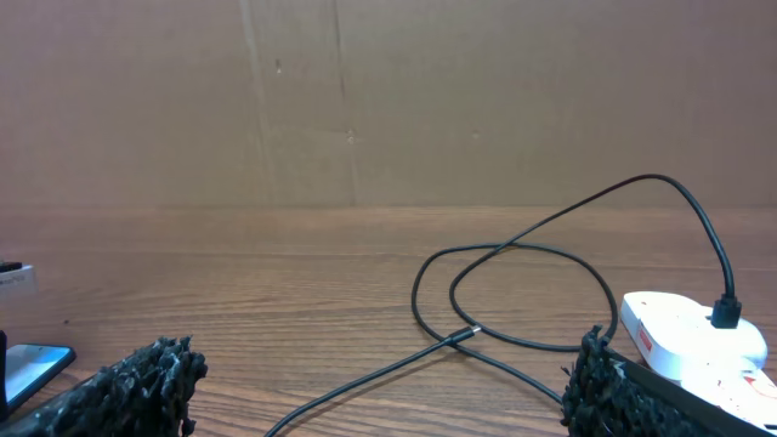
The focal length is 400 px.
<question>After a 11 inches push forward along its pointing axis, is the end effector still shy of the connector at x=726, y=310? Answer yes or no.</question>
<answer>No.</answer>
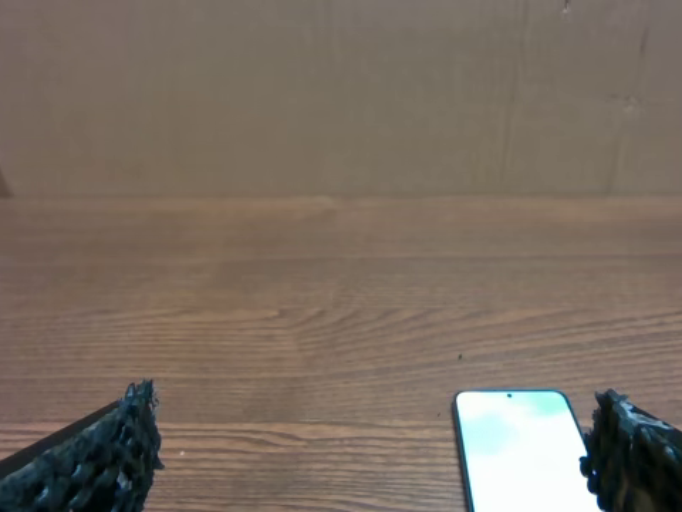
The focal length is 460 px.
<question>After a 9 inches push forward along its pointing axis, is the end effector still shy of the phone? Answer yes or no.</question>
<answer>No.</answer>
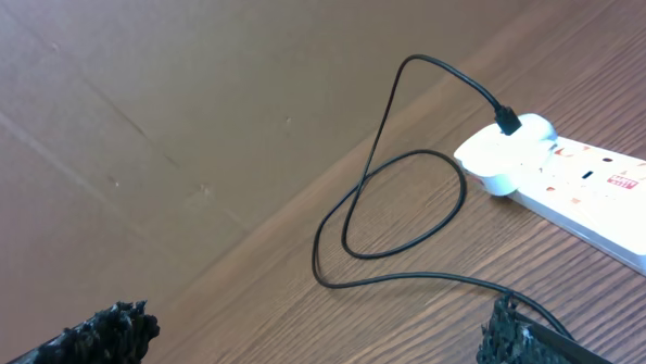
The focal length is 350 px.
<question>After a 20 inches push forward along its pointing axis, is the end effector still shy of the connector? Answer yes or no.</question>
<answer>No.</answer>
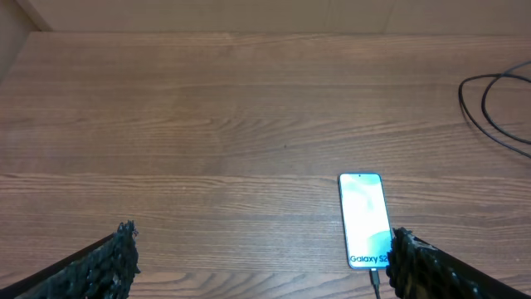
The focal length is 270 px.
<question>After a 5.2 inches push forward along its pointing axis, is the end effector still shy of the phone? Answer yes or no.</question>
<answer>Yes.</answer>
